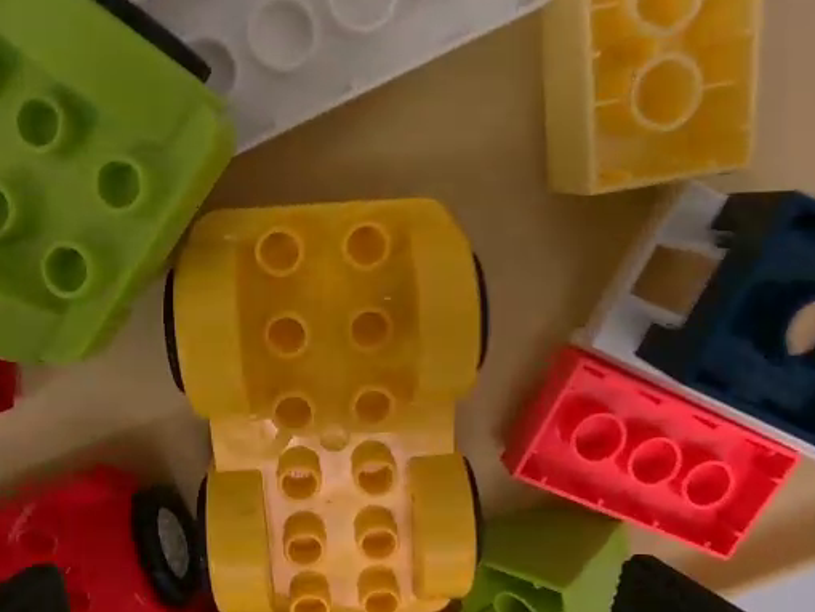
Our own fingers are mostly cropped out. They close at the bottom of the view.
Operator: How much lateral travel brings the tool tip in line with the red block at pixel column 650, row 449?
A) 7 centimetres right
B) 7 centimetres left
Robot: A
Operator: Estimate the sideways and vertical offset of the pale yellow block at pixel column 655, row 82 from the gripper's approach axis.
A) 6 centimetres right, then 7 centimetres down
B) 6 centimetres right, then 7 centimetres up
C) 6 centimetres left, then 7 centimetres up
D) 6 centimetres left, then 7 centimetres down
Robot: B
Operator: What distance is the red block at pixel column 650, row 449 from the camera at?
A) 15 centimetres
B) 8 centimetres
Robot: A
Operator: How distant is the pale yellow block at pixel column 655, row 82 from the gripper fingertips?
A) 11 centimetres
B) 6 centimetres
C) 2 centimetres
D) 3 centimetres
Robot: A
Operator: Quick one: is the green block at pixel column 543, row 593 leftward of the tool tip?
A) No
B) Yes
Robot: A
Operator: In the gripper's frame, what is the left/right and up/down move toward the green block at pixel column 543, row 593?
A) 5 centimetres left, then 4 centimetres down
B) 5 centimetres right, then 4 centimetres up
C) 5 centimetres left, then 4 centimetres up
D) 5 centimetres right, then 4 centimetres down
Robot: D
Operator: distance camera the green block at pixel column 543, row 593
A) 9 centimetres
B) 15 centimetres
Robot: B
